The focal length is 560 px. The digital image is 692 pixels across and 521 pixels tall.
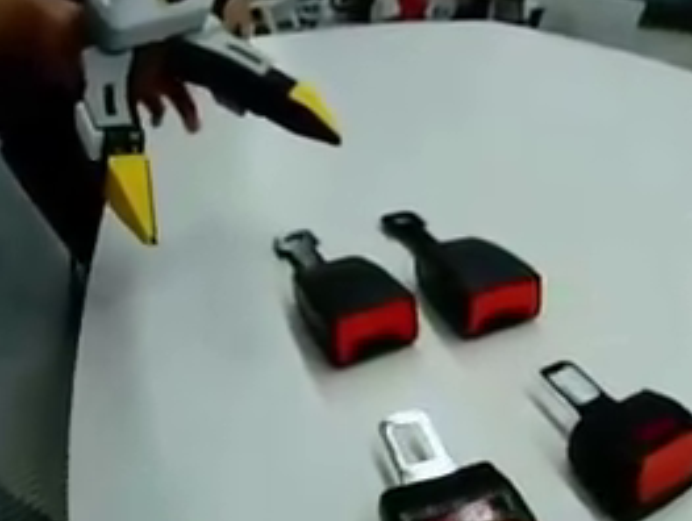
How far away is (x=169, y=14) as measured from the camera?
0.311m

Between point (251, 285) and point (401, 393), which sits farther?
point (251, 285)

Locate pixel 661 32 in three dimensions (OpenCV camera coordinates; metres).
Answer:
(3.069, -2.448, 4.732)

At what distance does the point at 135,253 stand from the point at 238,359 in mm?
171

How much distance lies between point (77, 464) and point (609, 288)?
32.6 centimetres

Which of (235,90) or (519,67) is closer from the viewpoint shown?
(235,90)

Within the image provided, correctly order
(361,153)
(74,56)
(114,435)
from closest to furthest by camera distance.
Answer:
(114,435), (74,56), (361,153)

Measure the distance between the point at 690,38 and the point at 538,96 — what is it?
5.309 meters

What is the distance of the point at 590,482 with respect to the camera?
0.645ft

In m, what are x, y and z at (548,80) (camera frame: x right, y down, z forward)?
(0.338, -0.322, 0.895)

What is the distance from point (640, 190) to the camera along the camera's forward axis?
1.507ft

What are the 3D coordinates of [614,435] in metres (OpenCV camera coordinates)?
(0.102, 0.068, 0.191)

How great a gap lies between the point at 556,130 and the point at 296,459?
0.538m

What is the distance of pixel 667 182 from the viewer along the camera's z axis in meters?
0.481

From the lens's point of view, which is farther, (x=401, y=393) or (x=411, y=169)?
(x=411, y=169)

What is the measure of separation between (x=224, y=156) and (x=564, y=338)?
0.433 metres

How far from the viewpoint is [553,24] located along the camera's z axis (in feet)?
5.309

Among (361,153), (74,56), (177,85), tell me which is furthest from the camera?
(361,153)

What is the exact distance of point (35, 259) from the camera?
0.369 m

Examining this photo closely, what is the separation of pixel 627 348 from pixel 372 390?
14.2 centimetres

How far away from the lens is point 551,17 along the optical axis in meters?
1.634

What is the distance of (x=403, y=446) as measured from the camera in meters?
0.226

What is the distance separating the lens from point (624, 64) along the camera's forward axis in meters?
1.094
